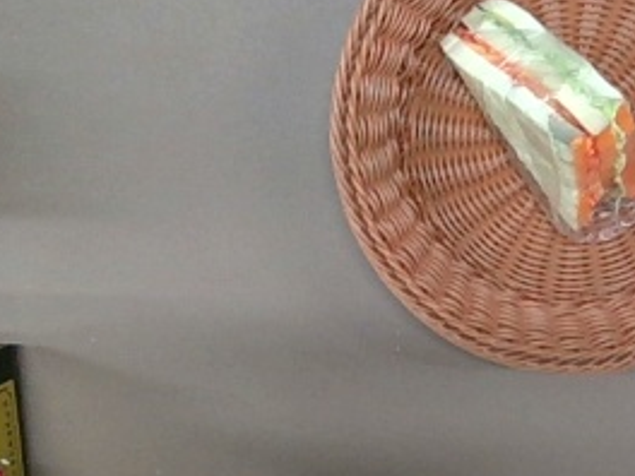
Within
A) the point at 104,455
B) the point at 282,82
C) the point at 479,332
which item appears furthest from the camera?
the point at 104,455

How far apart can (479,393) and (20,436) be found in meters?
0.334

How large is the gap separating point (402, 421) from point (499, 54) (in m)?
0.264

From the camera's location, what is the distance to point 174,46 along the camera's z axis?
0.651 m

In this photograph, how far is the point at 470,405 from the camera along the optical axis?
638mm

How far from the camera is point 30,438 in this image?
0.710 meters

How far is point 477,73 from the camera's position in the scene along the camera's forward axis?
0.543 m

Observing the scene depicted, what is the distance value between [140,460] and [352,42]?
1.106ft

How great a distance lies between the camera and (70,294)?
68.9 cm

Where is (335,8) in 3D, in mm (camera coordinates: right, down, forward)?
(15, -145, 626)

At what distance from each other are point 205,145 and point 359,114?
12.0 cm

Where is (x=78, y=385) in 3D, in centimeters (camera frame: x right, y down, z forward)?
(-16.7, 10.7, 69.7)

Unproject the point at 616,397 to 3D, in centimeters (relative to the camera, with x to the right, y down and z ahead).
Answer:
(20.6, 10.9, 61.6)

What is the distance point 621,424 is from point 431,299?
0.167m

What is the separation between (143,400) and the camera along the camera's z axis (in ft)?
2.257

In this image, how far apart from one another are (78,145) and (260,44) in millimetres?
142

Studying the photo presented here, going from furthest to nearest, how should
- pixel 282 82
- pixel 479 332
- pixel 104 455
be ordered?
pixel 104 455, pixel 282 82, pixel 479 332

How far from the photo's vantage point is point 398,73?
1.969 feet

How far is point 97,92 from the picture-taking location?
0.666 metres

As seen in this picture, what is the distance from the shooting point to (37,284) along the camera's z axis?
69.3 centimetres

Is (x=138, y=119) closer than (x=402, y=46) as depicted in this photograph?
No

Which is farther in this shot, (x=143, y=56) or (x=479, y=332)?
(x=143, y=56)

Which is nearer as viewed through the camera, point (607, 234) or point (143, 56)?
point (607, 234)
